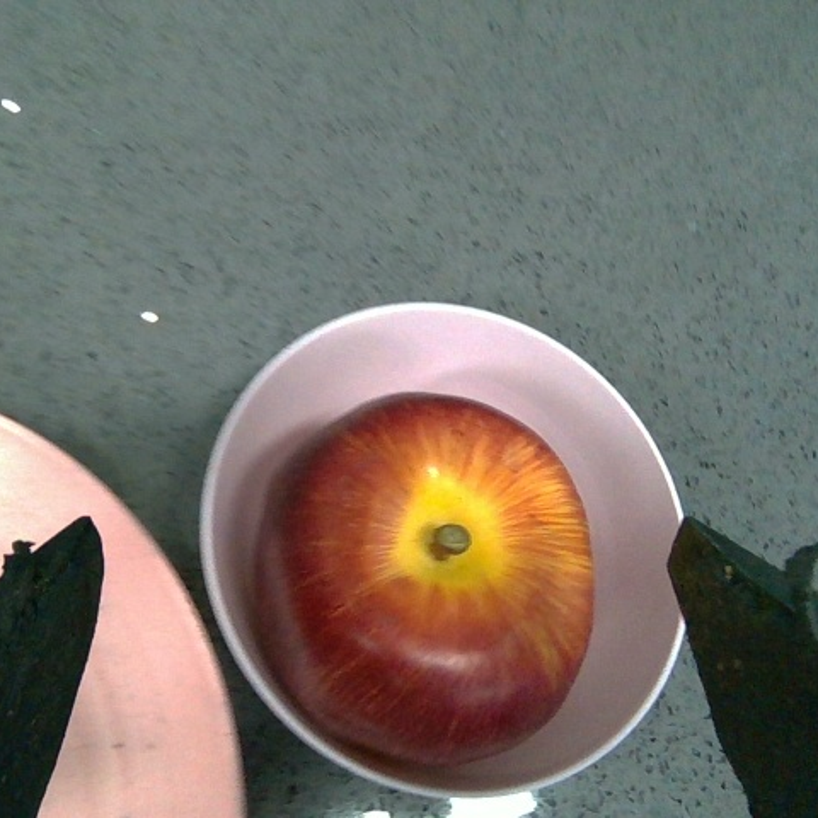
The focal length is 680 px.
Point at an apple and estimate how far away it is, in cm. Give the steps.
Pixel: (425, 570)
Edge pixels: (423, 394), (423, 764)
Apparent size = 764 − 394 = 370 px
True size ≈ 7.7 cm
Distance from the camera = focal length × true size / apparent size = 680 × 7.7 / 370 = 14.2 cm
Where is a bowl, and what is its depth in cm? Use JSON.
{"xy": [394, 348], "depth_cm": 19.4}
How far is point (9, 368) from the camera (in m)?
0.21
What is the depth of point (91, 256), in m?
0.23
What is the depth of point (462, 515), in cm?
13.8
